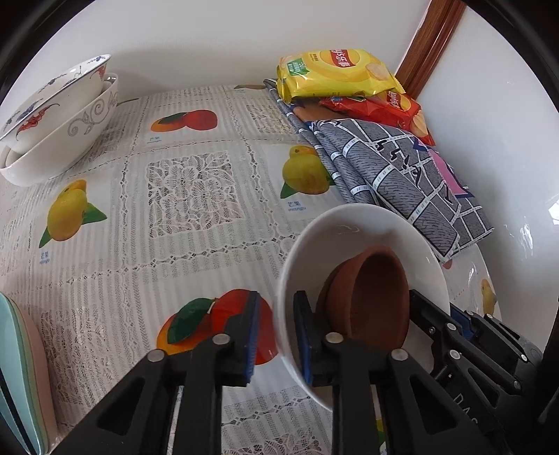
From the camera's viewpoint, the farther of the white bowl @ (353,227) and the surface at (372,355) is the white bowl @ (353,227).
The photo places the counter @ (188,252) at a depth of 5.8 inches.
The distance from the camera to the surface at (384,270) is 4.7 inches.
